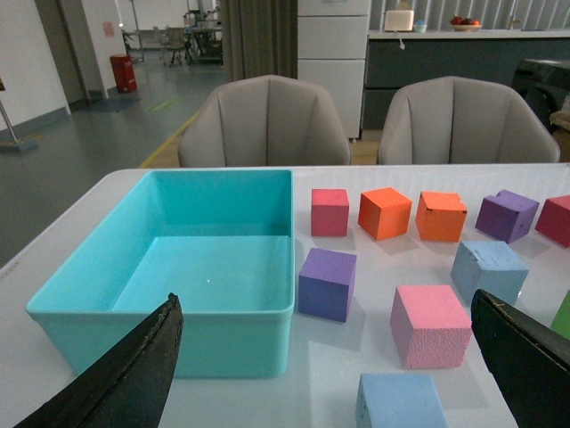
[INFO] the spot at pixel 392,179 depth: 31.6 in.
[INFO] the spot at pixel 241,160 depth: 40.9 in.
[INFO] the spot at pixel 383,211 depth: 21.6 in.
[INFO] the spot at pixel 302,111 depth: 39.6 in.
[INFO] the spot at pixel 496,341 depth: 3.5 in.
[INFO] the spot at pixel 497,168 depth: 33.3 in.
